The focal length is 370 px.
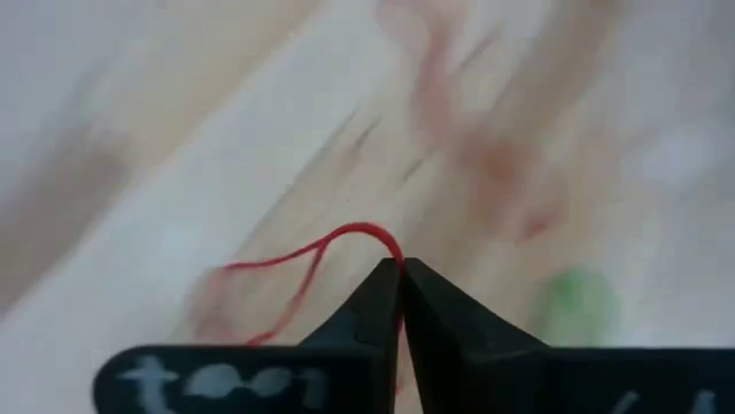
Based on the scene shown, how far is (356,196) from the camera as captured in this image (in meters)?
0.160

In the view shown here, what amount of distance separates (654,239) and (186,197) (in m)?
0.228

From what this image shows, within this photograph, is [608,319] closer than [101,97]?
No

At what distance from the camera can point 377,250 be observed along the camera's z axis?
157mm

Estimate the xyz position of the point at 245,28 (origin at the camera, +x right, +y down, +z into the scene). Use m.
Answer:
(-0.055, -0.080, 0.163)

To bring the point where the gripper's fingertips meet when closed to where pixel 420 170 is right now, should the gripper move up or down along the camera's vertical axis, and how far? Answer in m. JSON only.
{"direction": "up", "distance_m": 0.037}

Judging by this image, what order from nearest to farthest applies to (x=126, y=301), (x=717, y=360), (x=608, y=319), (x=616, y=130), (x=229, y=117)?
(x=717, y=360), (x=126, y=301), (x=229, y=117), (x=608, y=319), (x=616, y=130)

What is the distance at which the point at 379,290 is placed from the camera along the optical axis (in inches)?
3.23

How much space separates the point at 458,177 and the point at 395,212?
36 mm

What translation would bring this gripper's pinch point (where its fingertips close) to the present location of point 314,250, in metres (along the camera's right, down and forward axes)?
(-0.033, -0.003, 0.041)

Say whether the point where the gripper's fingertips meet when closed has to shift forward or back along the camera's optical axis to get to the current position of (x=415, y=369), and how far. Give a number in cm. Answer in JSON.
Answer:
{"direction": "back", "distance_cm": 2.0}

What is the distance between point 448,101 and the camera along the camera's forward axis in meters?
0.181

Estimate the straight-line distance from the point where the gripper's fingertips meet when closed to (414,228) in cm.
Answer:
5.5

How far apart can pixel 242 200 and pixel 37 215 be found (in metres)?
0.069

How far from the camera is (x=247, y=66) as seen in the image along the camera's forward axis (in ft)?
0.523

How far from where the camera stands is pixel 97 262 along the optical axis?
0.131m

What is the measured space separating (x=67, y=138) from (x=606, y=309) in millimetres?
243

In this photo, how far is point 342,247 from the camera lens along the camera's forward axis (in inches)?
6.04

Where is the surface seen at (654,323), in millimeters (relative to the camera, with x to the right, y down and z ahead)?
(142, 56, 183)

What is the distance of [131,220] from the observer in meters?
0.136

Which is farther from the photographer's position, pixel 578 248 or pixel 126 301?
pixel 578 248

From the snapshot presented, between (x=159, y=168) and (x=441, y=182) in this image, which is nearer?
(x=159, y=168)

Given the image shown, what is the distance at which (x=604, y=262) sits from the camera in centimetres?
18.4

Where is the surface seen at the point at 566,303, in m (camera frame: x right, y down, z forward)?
(0.093, 0.043, 0.174)

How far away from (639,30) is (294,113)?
219 mm

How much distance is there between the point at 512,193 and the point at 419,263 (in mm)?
98

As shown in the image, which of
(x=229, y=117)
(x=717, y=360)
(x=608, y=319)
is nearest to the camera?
(x=717, y=360)
